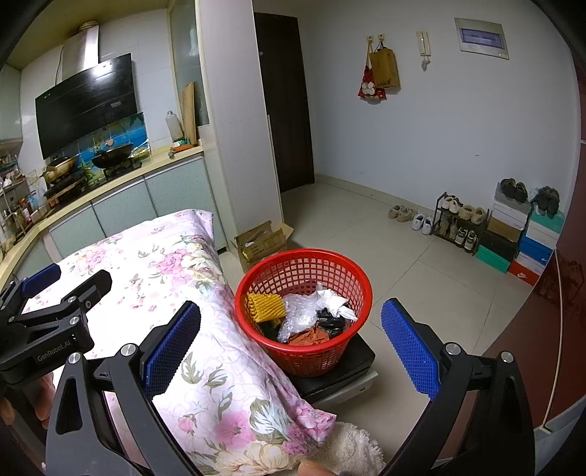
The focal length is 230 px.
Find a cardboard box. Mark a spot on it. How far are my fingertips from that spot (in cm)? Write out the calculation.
Where the fingertips would meet: at (292, 302), depth ≈ 12.9 cm
Cardboard box: at (262, 244), depth ≈ 122.1 cm
Forward = object depth - fingertip depth = 122.1 - 12.9 = 109.2 cm
Right of the fingertips ≈ -15.6 cm
Down from the fingertips ≈ -1.7 cm
Distance = √(forward² + right² + down²) = √(109.2² + (-15.6)² + (-1.7)²) = 110.3 cm
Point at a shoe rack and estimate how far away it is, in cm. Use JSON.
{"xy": [458, 223], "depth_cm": 128.5}
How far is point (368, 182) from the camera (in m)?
2.077
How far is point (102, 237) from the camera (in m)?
0.980
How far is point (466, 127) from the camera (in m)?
1.076
